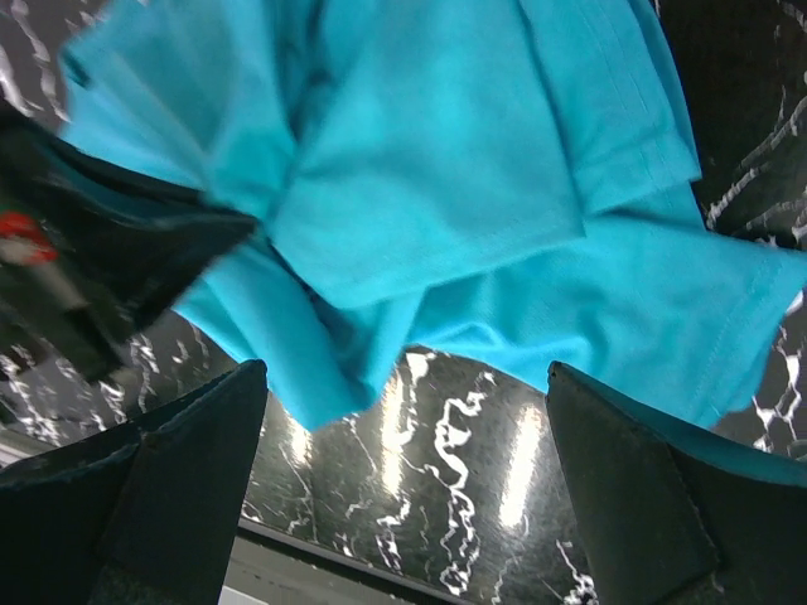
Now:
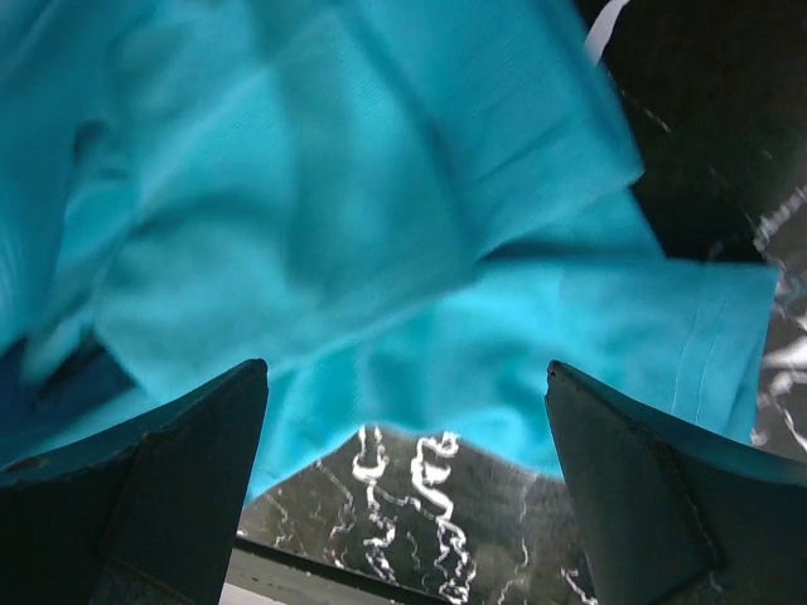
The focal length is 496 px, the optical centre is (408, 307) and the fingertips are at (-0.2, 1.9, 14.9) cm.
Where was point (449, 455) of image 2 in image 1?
[473, 414]
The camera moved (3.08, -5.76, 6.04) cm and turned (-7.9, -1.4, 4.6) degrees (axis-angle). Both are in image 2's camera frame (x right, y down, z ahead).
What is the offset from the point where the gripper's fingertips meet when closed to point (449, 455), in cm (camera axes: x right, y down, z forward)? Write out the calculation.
Match in image 1: (473, 414)
Lens distortion: small
Corrected for the turn = (473, 414) rotated by (7.9, 1.4, -4.6) degrees = (490, 338)
Parallax in y = 338 − 455 = -117 px
Pixels from centre = 338 − 307 = 31 px
Depth = (focal length × move down − pixels from centre × move ahead) ÷ parallax = (496 × (-5.76) − 31 × 6.04) ÷ (-117) = (-2856.96 − 187.24) ÷ (-117) = -3044.2 ÷ (-117) = 26.0 cm
Right of the camera = (x − centre x) × depth ÷ focal length = (449 − 408) × 26.0 ÷ 496 = 2.1 cm
Down from the camera = (y − centre y) × depth ÷ focal length = (455 − 307) × 26.0 ÷ 496 = 7.8 cm
Offset = (right, down, depth) − fingertips = (2.1, 7.8, 26.0) − (-0.2, 1.9, 14.9) = (2.3, 5.9, 11.1) cm
Would the fingertips close on that exact spot? no
